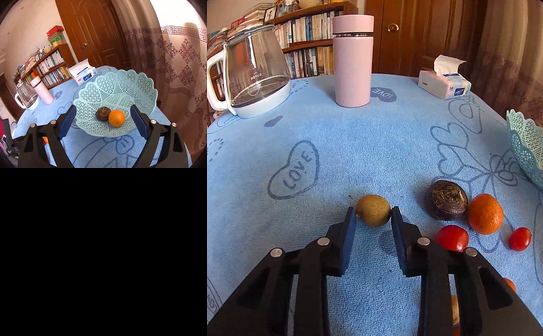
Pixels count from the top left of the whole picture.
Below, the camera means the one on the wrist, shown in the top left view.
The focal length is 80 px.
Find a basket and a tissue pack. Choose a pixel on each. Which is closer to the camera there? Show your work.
Basket: pixel (116, 88), depth ≈ 27.1 cm
Tissue pack: pixel (84, 76), depth ≈ 40.2 cm
Compare the depths: 27.1 < 40.2
Closer: basket
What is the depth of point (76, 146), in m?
0.15
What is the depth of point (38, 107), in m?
0.37
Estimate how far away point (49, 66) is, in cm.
109.6
